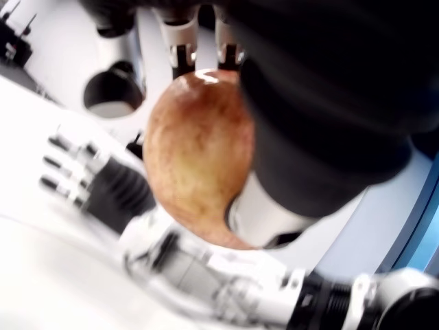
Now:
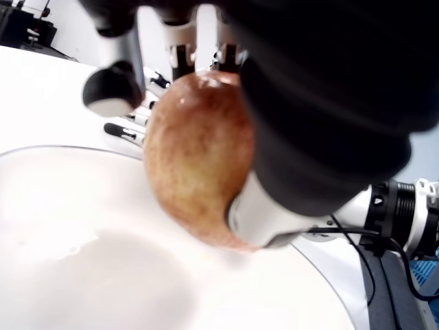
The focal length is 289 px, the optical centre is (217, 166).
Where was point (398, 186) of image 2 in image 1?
[332, 287]
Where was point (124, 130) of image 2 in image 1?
[58, 187]
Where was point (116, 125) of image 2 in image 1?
[50, 181]
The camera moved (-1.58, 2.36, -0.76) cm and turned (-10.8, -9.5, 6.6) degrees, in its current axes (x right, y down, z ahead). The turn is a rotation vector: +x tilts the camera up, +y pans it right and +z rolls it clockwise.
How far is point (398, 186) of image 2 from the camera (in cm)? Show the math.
Match in image 1: (332, 287)
Lens distortion: too large to triangulate
Depth ≈ 17.0 cm
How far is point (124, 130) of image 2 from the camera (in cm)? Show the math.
Match in image 1: (58, 187)
Lens distortion: too large to triangulate
Depth ≈ 28.2 cm
